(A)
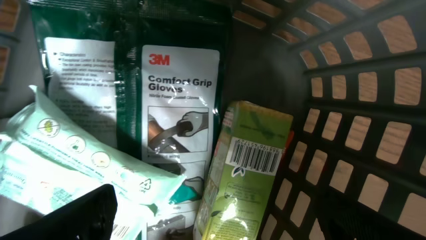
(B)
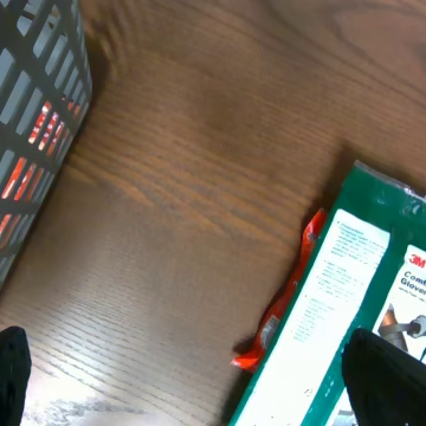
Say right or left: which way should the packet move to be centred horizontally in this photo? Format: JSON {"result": "left"}
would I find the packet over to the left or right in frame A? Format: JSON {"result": "left"}
